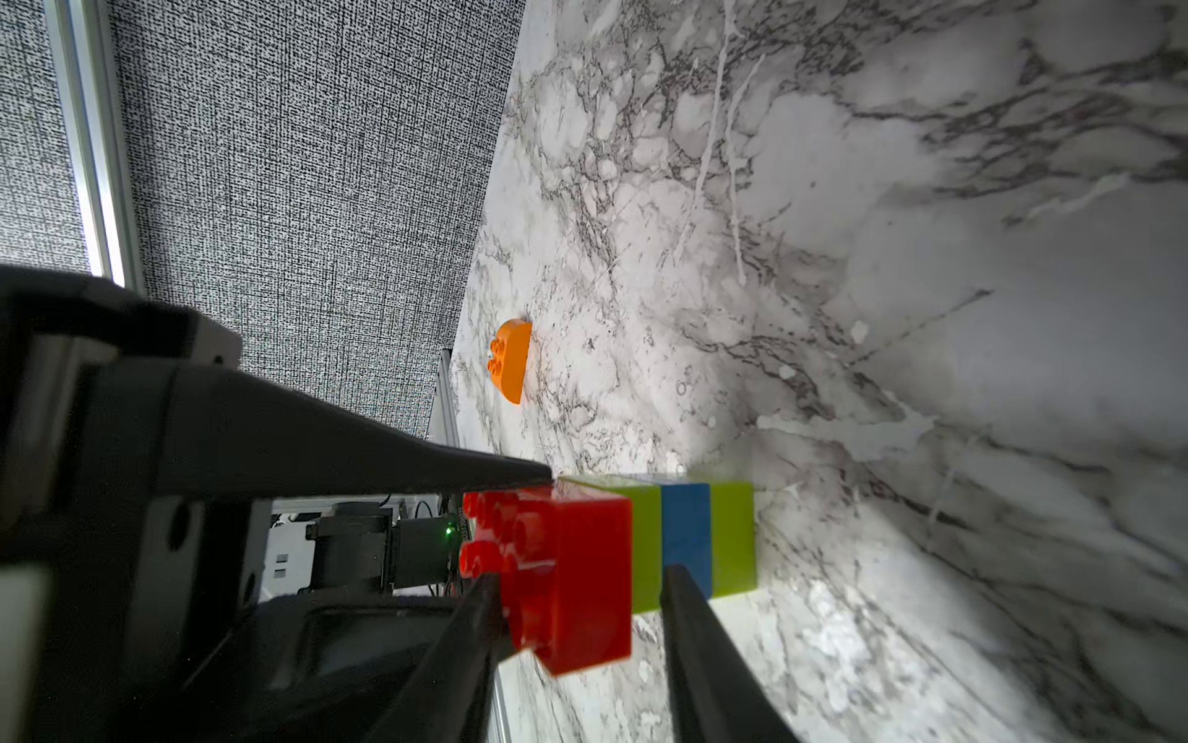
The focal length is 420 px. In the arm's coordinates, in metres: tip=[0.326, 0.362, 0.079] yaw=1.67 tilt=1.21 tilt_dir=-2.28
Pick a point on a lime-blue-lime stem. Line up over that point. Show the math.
Lime-blue-lime stem: pixel (687, 534)
Spot straight below the gripper: (581, 597)
Gap right in the image: about -0.006 m (measured in the arm's xy plane; from this camera angle, the point appears right of the landing spot)
Gap up in the image: about 0.011 m
Image right, in the arm's axes = (cos(yaw), sin(yaw)) = (cos(1.67), sin(1.67)) = (-0.099, 0.995)
Image up, in the arm's axes = (-sin(yaw), cos(yaw)) = (-0.995, -0.099)
Move = gap right * image right + gap up * image up = -0.006 * (-0.099, 0.995) + 0.011 * (-0.995, -0.099) = (-0.010, -0.007) m
Target = tip + move = (0.326, 0.362) + (-0.010, -0.007) = (0.316, 0.355) m
Distance to move = sqrt((-0.010)^2 + (-0.007)^2) = 0.012 m
Already lined up (within 0.02 m)? 0.012 < 0.02, so yes
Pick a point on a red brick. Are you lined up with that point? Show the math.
Red brick: pixel (579, 565)
Spot straight below the gripper: (581, 597)
Gap right in the image: about 0.007 m
Gap up in the image: about 0.007 m
Image right, in the arm's axes = (cos(yaw), sin(yaw)) = (cos(1.67), sin(1.67)) = (-0.099, 0.995)
Image up, in the arm's axes = (-sin(yaw), cos(yaw)) = (-0.995, -0.099)
Move = gap right * image right + gap up * image up = 0.007 * (-0.099, 0.995) + 0.007 * (-0.995, -0.099) = (-0.008, 0.006) m
Target = tip + move = (0.326, 0.362) + (-0.008, 0.006) = (0.318, 0.368) m
Distance to move = sqrt((-0.008)^2 + 0.006^2) = 0.010 m
Lined up (within 0.02 m)? 0.010 < 0.02, so yes
